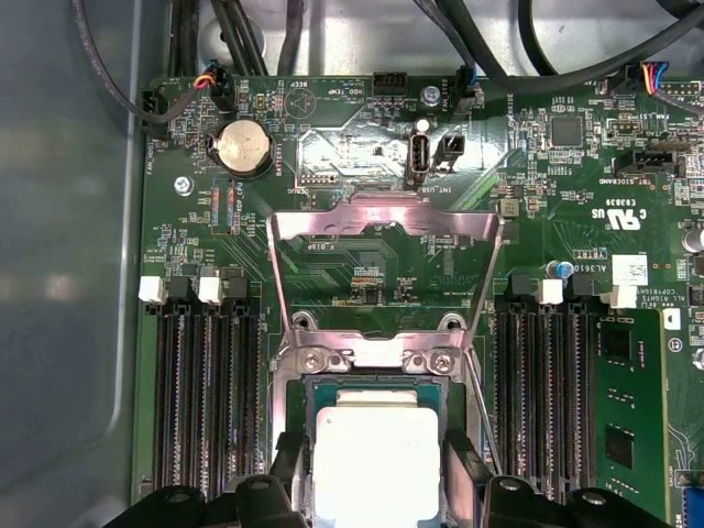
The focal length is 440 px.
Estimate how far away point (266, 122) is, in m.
0.169
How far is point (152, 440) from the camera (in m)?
0.159
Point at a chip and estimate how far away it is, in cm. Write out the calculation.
Pixel: (565, 127)
Endpoints: (551, 132), (581, 132)
Size in pixels = 581 − 551 = 30 px
Real size ≈ 1.1 cm
Distance = focal length × real size / size in pixels = 440 × 1.1 / 30 = 16.1 cm
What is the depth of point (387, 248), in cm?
16.4
